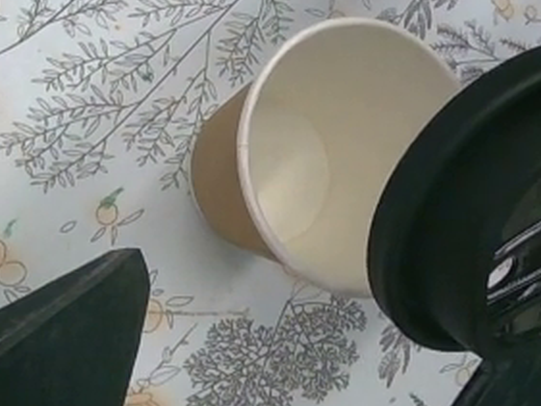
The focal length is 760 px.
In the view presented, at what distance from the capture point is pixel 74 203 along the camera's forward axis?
29.0 centimetres

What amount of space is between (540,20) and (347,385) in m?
0.216

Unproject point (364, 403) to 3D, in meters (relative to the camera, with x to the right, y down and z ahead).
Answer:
(0.042, 0.089, 0.336)

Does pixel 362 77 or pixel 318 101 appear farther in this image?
pixel 318 101

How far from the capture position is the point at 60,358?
11.4 centimetres

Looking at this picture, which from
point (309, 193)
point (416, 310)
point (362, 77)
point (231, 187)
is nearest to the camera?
point (416, 310)

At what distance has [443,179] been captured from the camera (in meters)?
0.157

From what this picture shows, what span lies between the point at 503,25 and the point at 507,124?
0.246 m

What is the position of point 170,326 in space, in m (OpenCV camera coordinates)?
(-0.038, 0.048, 0.303)

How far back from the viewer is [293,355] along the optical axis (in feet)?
1.062

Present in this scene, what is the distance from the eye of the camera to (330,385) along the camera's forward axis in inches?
12.99

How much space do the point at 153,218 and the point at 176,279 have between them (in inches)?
1.02

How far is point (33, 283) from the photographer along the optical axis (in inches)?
11.19

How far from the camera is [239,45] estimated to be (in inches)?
12.54

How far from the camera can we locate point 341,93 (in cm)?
28.9

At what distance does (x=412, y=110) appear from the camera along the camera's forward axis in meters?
0.270

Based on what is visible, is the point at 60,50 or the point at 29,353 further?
the point at 60,50

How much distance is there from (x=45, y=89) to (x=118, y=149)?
0.111ft

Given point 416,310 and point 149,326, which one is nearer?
point 416,310

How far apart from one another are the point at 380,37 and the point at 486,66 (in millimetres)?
148

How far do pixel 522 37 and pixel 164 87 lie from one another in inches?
7.63

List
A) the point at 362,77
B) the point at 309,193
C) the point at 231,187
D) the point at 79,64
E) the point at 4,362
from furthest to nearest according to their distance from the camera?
the point at 309,193
the point at 79,64
the point at 362,77
the point at 231,187
the point at 4,362

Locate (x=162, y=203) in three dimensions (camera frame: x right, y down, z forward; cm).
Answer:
(-4.1, 0.0, 30.3)
